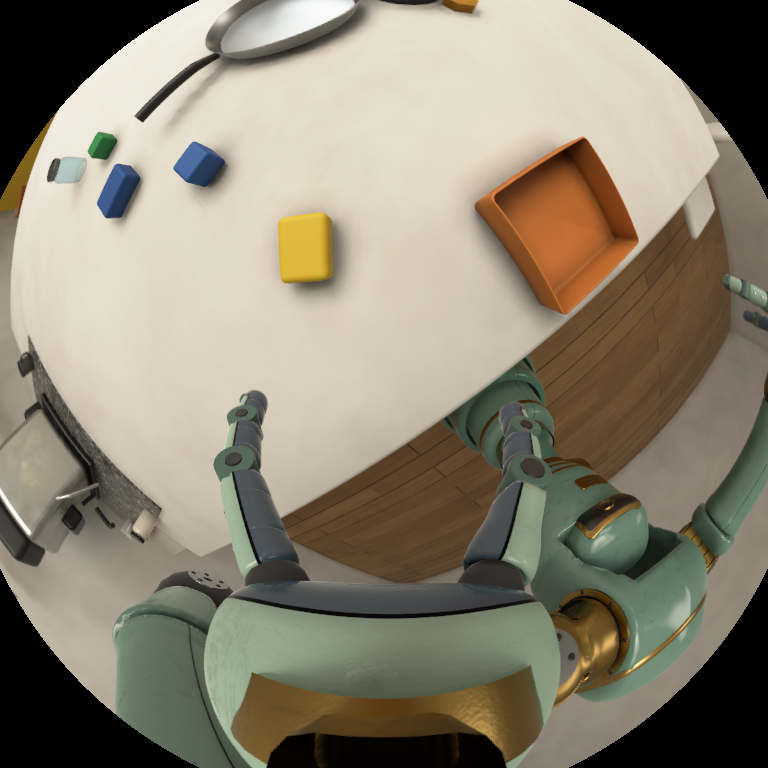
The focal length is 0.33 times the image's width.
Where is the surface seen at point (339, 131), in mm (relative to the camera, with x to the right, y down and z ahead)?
(-51, -292, 191)

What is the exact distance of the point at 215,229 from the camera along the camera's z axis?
238 millimetres

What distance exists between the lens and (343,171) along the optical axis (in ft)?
0.71

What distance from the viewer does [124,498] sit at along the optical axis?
0.56 metres

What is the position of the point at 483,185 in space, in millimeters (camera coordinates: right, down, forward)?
(117, -233, 222)

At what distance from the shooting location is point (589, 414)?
128.7 centimetres

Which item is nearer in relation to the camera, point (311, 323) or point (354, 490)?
point (311, 323)

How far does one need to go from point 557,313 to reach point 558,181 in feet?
0.62

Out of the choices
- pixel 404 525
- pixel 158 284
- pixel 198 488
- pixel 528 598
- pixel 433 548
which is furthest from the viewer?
pixel 433 548

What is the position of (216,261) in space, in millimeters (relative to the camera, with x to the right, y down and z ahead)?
(-218, -159, 258)

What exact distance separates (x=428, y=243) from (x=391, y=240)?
1.66 inches

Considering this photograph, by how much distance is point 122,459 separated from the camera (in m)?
0.45

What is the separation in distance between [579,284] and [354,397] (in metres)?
0.34

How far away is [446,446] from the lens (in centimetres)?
135.5

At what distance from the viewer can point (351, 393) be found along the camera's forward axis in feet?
1.14

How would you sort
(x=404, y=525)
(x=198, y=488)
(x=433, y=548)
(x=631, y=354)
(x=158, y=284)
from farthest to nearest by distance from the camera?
1. (x=433, y=548)
2. (x=404, y=525)
3. (x=631, y=354)
4. (x=198, y=488)
5. (x=158, y=284)

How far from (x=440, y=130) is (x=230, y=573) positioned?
2.28m

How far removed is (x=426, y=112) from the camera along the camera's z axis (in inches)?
6.96

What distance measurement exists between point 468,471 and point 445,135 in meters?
1.57

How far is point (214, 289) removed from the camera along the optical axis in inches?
10.83

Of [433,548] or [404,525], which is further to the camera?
[433,548]

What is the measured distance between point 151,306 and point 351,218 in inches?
13.38

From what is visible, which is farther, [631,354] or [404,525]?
[404,525]
